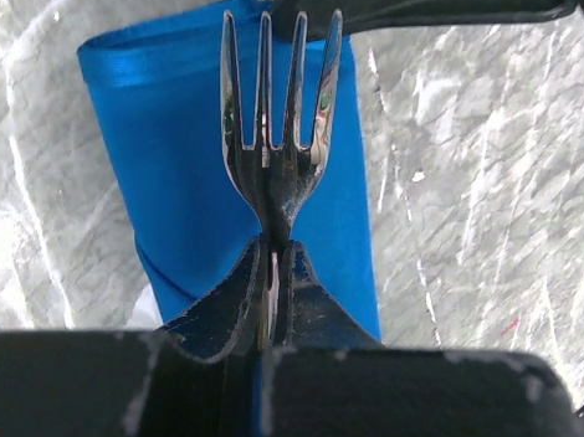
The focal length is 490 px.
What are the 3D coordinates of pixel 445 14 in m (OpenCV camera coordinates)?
(0.043, -0.057, 0.131)

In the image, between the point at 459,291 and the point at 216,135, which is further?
the point at 459,291

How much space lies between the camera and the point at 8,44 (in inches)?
5.20

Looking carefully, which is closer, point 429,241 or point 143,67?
point 143,67

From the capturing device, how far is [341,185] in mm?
182

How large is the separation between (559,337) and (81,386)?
0.341 meters

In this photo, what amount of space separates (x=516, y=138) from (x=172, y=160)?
0.541 feet

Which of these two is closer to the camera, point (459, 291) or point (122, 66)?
point (122, 66)

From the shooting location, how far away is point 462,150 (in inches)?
8.45

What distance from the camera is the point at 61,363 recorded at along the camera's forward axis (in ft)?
0.110

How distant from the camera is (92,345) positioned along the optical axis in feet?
0.113

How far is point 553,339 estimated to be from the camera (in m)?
0.309

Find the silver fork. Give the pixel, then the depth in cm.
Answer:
(278, 175), 12.1 cm

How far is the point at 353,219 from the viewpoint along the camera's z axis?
191 mm

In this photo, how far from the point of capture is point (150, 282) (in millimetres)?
164

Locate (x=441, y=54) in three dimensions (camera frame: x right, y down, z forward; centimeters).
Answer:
(6.0, -6.6, 19.0)

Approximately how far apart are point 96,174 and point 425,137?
0.130 metres

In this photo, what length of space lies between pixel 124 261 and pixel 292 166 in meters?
0.082
